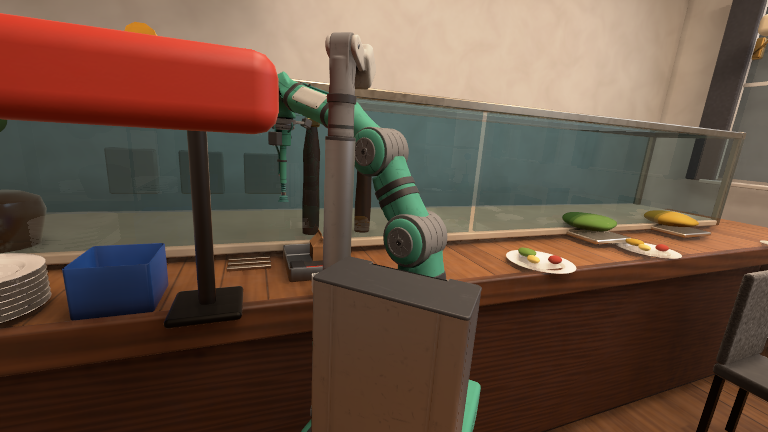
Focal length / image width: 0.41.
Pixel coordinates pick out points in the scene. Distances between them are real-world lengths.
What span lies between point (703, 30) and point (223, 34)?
511.6 cm

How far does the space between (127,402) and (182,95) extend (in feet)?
3.305

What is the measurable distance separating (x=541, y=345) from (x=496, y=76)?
2673mm

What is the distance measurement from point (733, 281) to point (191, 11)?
12.820ft

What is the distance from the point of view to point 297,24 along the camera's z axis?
2.573 meters

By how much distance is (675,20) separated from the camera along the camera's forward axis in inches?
156.43

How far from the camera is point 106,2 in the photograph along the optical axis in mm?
2157

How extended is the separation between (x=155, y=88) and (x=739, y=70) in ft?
16.756

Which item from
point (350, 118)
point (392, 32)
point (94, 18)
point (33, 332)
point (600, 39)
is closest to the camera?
point (350, 118)

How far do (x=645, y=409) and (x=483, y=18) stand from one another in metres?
3.233

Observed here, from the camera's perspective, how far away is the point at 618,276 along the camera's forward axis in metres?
1.509

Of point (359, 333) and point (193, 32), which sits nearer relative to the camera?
point (359, 333)

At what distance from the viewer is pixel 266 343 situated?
3.439 feet

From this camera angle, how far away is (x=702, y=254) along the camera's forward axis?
68.43 inches

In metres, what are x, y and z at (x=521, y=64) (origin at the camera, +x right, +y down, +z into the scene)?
(1.382, -1.523, 3.364)

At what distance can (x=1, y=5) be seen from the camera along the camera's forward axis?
1.995 metres

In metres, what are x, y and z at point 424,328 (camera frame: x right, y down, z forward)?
(0.049, 0.137, 0.406)

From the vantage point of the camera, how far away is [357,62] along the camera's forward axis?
1.834ft

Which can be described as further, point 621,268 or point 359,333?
point 621,268

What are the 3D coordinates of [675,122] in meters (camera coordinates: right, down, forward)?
(3.599, -1.154, 4.132)

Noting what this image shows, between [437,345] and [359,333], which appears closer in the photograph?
[437,345]

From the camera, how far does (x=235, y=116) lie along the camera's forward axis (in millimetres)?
391

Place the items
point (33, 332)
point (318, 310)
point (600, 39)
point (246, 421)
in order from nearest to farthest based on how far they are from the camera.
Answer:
point (318, 310), point (33, 332), point (246, 421), point (600, 39)
